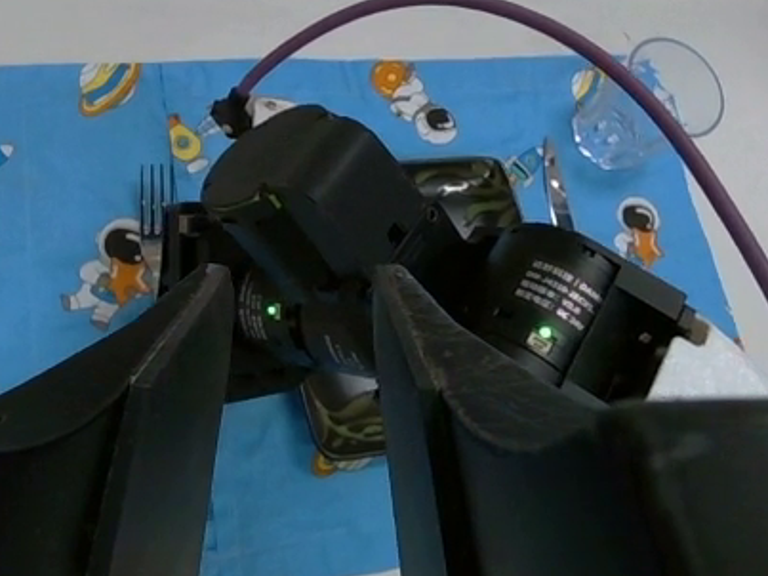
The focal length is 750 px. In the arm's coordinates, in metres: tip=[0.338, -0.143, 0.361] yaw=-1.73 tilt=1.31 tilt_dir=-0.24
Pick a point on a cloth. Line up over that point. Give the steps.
Cloth: pixel (69, 132)
Going straight down, the gripper lands at: (166, 438)
Error right in the picture ≈ -0.080 m
Error up in the picture ≈ 0.197 m
Picture right, in the arm's axes = (cos(yaw), sin(yaw)) = (cos(-1.73), sin(-1.73)) = (-0.159, -0.987)
Picture up, in the arm's axes = (-sin(yaw), cos(yaw)) = (0.987, -0.159)
Move = error right · picture right + error up · picture up = -0.080 · (-0.159, -0.987) + 0.197 · (0.987, -0.159) = (0.207, 0.048) m
Goal = tip + move = (0.338, -0.143) + (0.207, 0.048) = (0.545, -0.095) m
Length of the move = √(0.207² + 0.048²) = 0.212 m
Lined up before the move (within 0.02 m)? 0.212 ≥ 0.02, so no
